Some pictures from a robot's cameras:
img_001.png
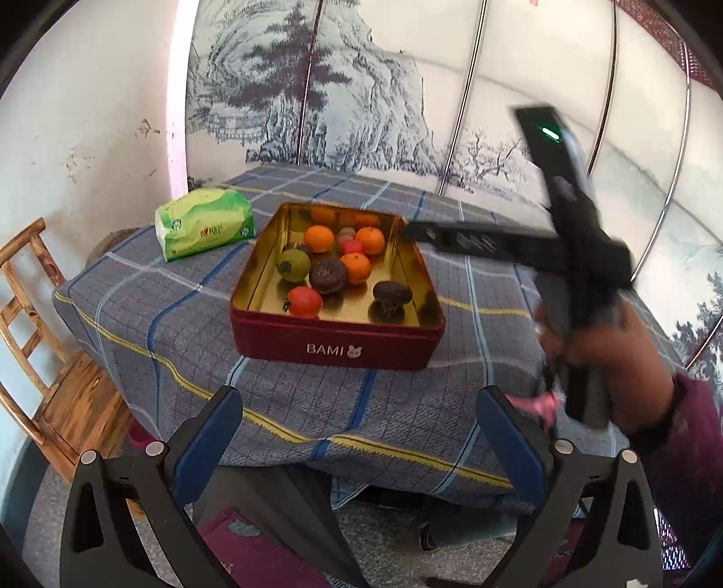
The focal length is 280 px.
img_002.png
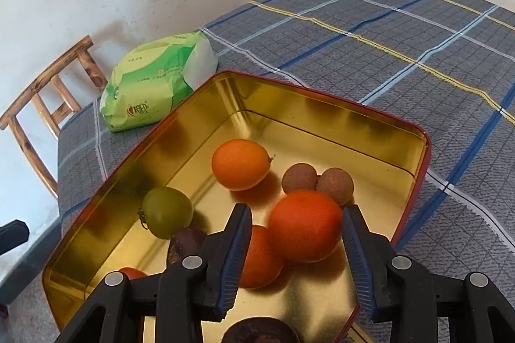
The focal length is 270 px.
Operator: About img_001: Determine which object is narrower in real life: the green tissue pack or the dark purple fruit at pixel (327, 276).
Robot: The dark purple fruit
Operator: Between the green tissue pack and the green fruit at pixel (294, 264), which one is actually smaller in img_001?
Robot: The green fruit
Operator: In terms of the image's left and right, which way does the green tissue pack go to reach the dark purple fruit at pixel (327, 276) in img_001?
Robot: Right
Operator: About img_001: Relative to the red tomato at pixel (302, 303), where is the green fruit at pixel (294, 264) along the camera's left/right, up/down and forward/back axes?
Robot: 17 mm to the left, then 42 mm up, then 39 mm forward
